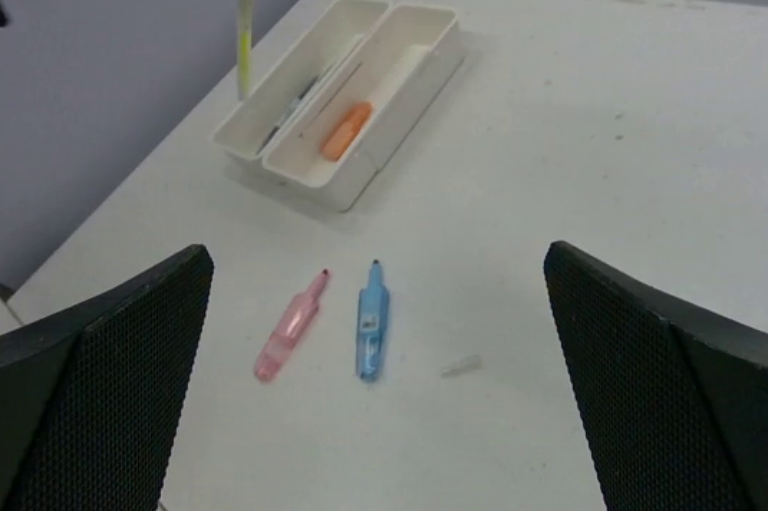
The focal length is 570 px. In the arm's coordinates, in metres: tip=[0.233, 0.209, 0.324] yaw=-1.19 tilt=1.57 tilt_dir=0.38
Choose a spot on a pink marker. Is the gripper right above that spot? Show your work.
Pink marker: pixel (303, 309)
Going straight down, the gripper lands at: (552, 487)
Gap right in the image ~ -0.197 m
Gap up in the image ~ 0.160 m
Image right, in the arm's axes = (cos(yaw), sin(yaw)) = (cos(-1.19), sin(-1.19)) = (0.372, -0.928)
Image up, in the arm's axes = (-sin(yaw), cos(yaw)) = (0.928, 0.372)
Move = gap right * image right + gap up * image up = -0.197 * (0.372, -0.928) + 0.160 * (0.928, 0.372) = (0.075, 0.242) m
Goal = tip + move = (0.233, 0.209) + (0.075, 0.242) = (0.308, 0.451) m
Length of the move = sqrt(0.075**2 + 0.242**2) = 0.253 m
Lined up (within 0.02 m)? 0.253 >= 0.02, so no
